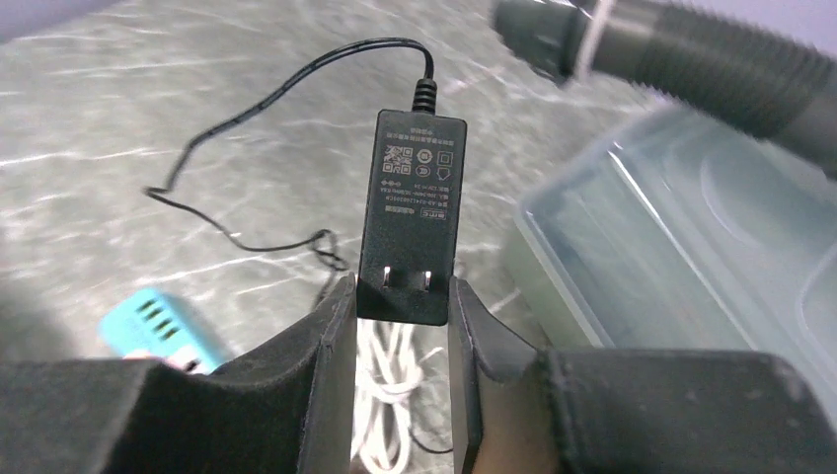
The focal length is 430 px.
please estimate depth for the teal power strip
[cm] Roughly 34.1 centimetres from the viewpoint.
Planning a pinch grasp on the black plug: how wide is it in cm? The black plug: about 3.2 centimetres.
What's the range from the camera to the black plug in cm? About 14.8 centimetres from the camera.
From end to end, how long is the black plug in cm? 8.9 centimetres, roughly.
